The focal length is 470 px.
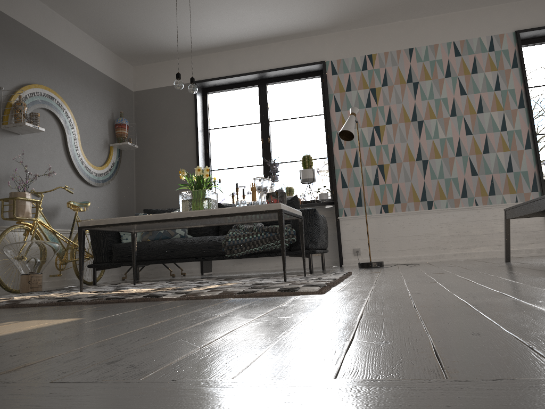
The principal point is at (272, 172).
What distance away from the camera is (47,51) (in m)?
5.04

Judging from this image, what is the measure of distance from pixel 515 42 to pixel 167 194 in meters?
4.75

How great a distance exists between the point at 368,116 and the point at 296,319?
15.8 feet

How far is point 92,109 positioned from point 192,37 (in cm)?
155

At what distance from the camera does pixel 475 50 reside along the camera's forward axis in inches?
224

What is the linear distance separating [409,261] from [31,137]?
14.1 ft

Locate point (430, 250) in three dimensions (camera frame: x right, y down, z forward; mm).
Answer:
(1836, 901, 5461)

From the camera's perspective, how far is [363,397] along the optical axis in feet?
1.96

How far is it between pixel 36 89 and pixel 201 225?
2.43m

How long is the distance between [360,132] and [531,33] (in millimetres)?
2310

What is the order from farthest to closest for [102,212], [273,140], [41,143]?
[273,140], [102,212], [41,143]

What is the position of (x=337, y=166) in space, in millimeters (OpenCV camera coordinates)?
(814, -73, 5877)

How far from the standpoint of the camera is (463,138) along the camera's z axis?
5.57 metres

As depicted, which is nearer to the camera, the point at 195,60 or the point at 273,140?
the point at 195,60

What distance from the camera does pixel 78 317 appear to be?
1.79 metres

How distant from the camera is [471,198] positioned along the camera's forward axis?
17.9 ft

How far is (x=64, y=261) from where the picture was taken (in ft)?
15.2

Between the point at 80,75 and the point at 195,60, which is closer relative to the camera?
the point at 80,75

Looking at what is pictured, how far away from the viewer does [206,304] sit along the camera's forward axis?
6.52ft

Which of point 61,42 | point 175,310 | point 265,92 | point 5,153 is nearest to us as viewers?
point 175,310

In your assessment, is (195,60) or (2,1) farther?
(195,60)

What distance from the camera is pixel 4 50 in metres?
4.45

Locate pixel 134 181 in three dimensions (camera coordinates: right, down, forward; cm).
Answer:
(-191, 13, 653)
